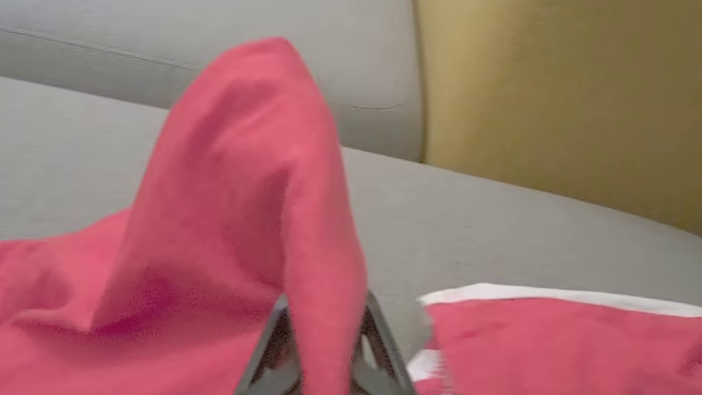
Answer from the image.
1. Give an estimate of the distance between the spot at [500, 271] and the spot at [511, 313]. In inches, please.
3.6 inches
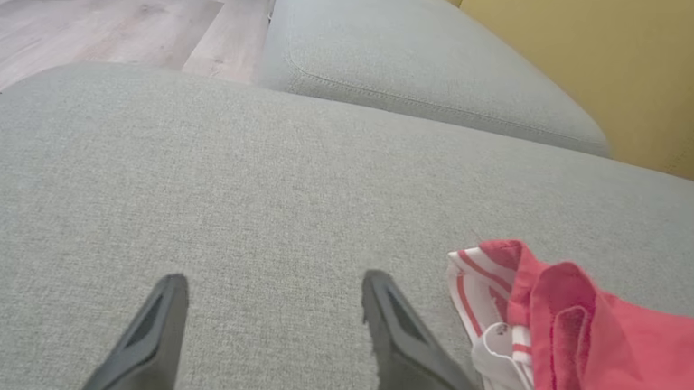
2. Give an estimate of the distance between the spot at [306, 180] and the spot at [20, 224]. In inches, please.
7.0 inches
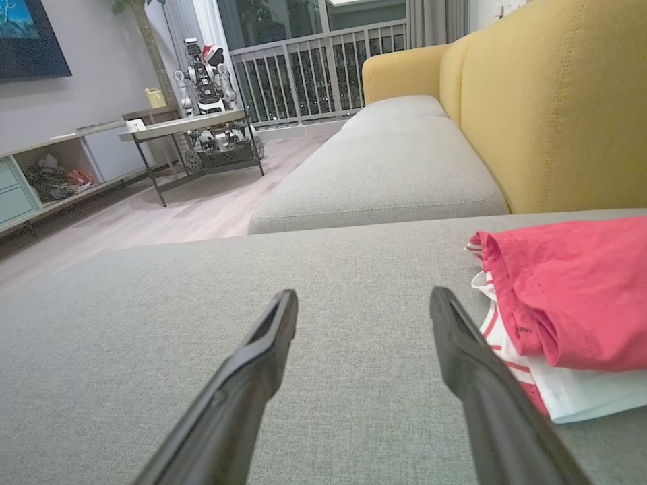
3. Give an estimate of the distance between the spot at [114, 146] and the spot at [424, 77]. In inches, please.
86.6 inches
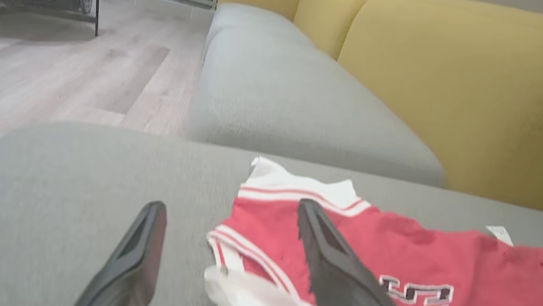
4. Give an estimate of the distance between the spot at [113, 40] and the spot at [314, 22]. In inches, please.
48.0 inches
